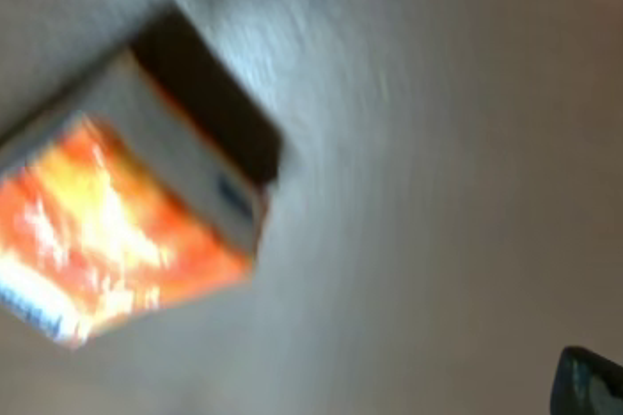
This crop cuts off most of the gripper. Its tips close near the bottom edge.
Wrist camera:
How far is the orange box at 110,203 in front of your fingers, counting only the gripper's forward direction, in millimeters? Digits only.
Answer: 39
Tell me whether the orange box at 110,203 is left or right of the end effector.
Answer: left
